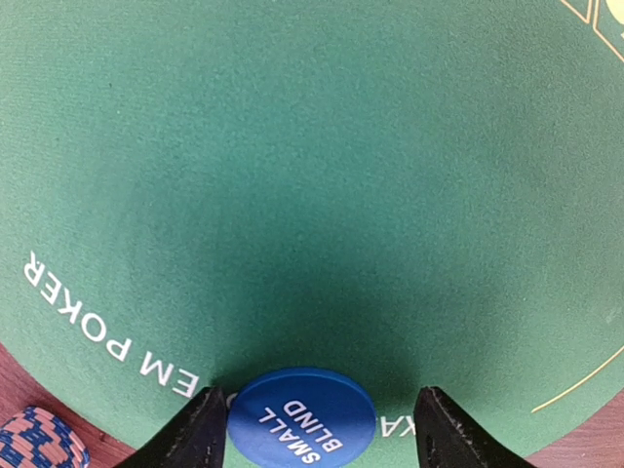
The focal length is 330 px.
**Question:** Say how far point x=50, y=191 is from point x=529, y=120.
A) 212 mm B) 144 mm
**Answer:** B

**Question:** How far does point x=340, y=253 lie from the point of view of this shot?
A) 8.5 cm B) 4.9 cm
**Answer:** A

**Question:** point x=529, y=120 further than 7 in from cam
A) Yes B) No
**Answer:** B

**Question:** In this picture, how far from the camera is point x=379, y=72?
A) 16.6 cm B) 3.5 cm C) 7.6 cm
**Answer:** C

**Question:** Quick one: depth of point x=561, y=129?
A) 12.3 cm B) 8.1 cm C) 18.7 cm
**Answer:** B

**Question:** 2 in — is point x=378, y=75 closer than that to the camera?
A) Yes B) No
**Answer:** B

